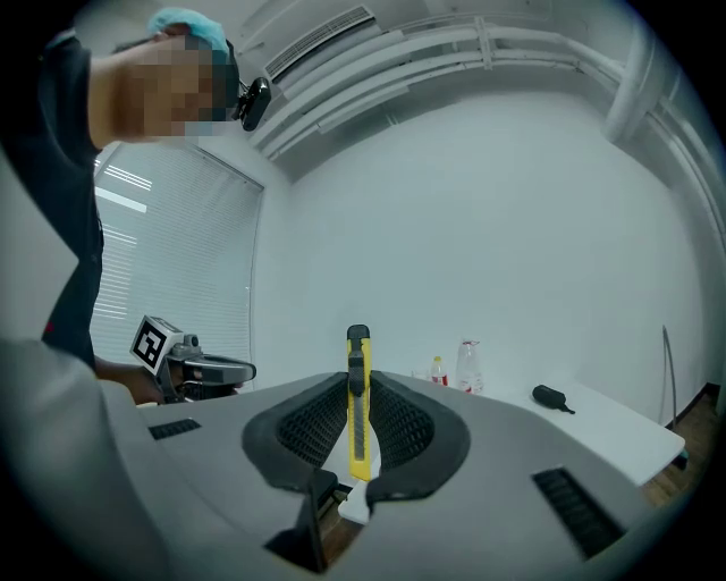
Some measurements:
| d(the yellow utility knife seen at column 359, row 400, pixel column 349, row 159) | 162.0 centimetres |
| d(pixel column 336, row 280, pixel column 315, row 198) | 79.4 centimetres |
| d(pixel column 318, row 297, pixel column 425, row 241) | 74.7 centimetres |
| d(pixel column 368, row 247, pixel column 374, row 274) | 17.1 centimetres |
| pixel column 349, row 159 camera range | 123.7 centimetres |
| the yellow utility knife seen at column 359, row 400 range from camera | 10.1 centimetres |
| pixel column 315, row 198 to pixel column 425, row 241 depth separation | 47.5 centimetres |
